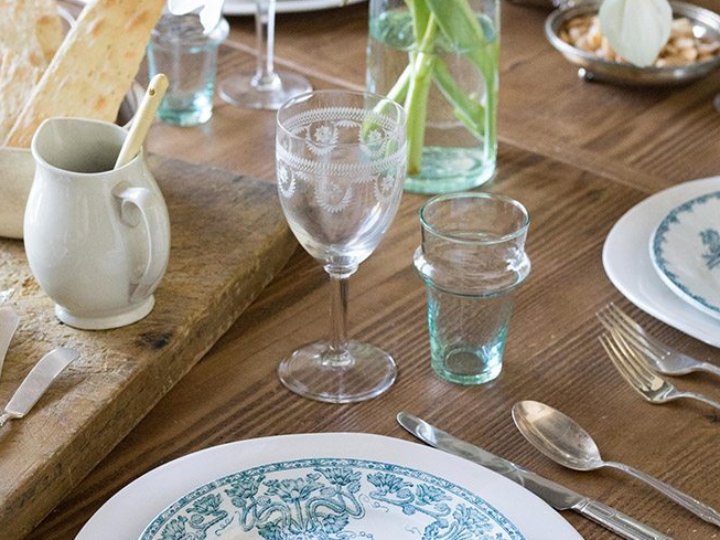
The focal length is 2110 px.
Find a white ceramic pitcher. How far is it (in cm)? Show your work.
Location: (94, 224)
Endpoints: (72, 120), (115, 326)
Size in the image = √((115 - 72)² + (326 - 120)²) = 210 px
Physical size ≈ 12.4 cm
Depth = focal length × physical size / size in the image = 2110 × 12.4 / 210 = 124.6 cm
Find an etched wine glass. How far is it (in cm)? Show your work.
Location: (339, 223)
Endpoints: (336, 402), (341, 93)
Size in the image = √((341 - 336)² + (402 - 93)²) = 309 px
Physical size ≈ 18.1 cm
Depth = focal length × physical size / size in the image = 2110 × 18.1 / 309 = 123.6 cm
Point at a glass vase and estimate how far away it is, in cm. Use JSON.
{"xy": [439, 57], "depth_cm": 143.9}
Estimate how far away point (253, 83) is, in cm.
163.0
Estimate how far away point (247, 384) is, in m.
1.268
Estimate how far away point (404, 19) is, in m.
1.471
